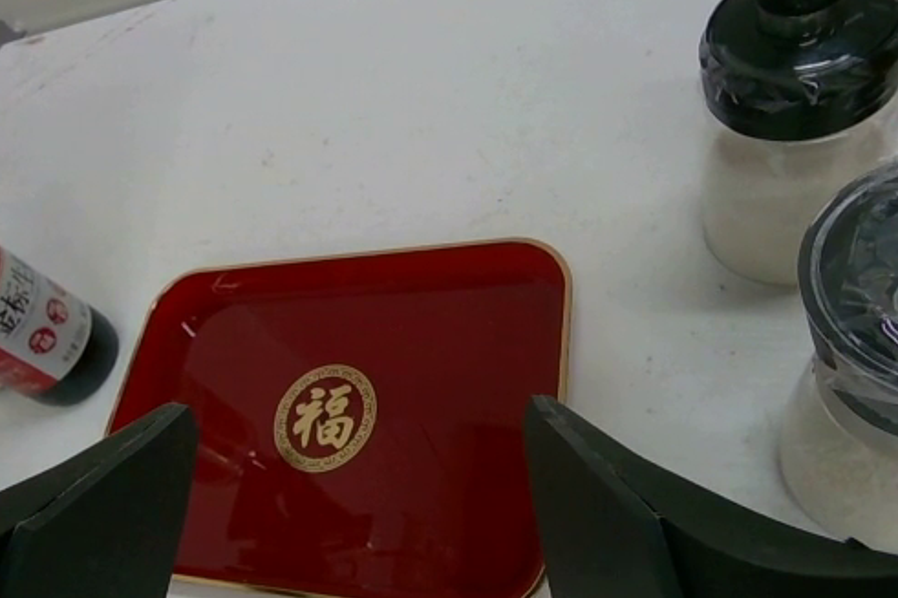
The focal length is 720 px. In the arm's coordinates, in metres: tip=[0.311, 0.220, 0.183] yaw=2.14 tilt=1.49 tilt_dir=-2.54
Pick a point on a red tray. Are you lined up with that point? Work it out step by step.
Red tray: pixel (355, 388)
Where the gripper would land if lowered straight down: (547, 594)
Gap right in the image ≈ -0.077 m
Gap up in the image ≈ 0.104 m
Image right, in the arm's axes = (cos(yaw), sin(yaw)) = (cos(2.14), sin(2.14)) = (-0.539, 0.842)
Image up, in the arm's axes = (-sin(yaw), cos(yaw)) = (-0.842, -0.539)
Move = gap right × image right + gap up × image up = -0.077 × (-0.539, 0.842) + 0.104 × (-0.842, -0.539) = (-0.046, -0.121) m
Goal = tip + move = (0.311, 0.220) + (-0.046, -0.121) = (0.265, 0.099) m
Length of the move = √((-0.046)² + (-0.121)²) = 0.129 m
Lined up (within 0.02 m)? 0.129 ≥ 0.02, so no
